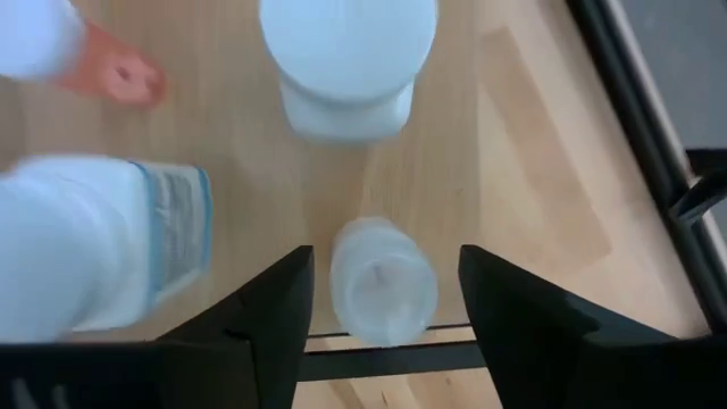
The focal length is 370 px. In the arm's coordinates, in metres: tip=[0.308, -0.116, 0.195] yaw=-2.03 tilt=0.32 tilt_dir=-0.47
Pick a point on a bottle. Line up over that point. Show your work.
Bottle: at (107, 217)
Spot straight below the gripper: (371, 210)
Error right in the image ≈ -0.081 m
Error up in the image ≈ 0.015 m
Image right, in the arm's axes = (cos(yaw), sin(yaw)) = (cos(-2.03), sin(-2.03)) = (-0.443, -0.896)
Image up, in the arm's axes = (-sin(yaw), cos(yaw)) = (0.896, -0.443)
Move = error right * image right + error up * image up = -0.081 * (-0.443, -0.896) + 0.015 * (0.896, -0.443) = (0.049, 0.066) m
Goal = tip + move = (0.308, -0.116) + (0.049, 0.066) = (0.357, -0.050) m
Length of the move = sqrt(0.049^2 + 0.066^2) = 0.082 m
Lined up already (within 0.02 m)? 0.082 >= 0.02, so no
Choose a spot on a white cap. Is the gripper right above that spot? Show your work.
White cap: at (41, 23)
Spot straight below the gripper: (371, 210)
Error right in the image ≈ -0.099 m
Error up in the image ≈ 0.068 m
Image right, in the arm's axes = (cos(yaw), sin(yaw)) = (cos(-2.03), sin(-2.03)) = (-0.443, -0.896)
Image up, in the arm's axes = (-sin(yaw), cos(yaw)) = (0.896, -0.443)
Move = error right * image right + error up * image up = -0.099 * (-0.443, -0.896) + 0.068 * (0.896, -0.443) = (0.105, 0.059) m
Goal = tip + move = (0.308, -0.116) + (0.105, 0.059) = (0.413, -0.057) m
Length of the move = sqrt(0.105^2 + 0.059^2) = 0.120 m
Lined up (within 0.02 m)? 0.120 >= 0.02, so no
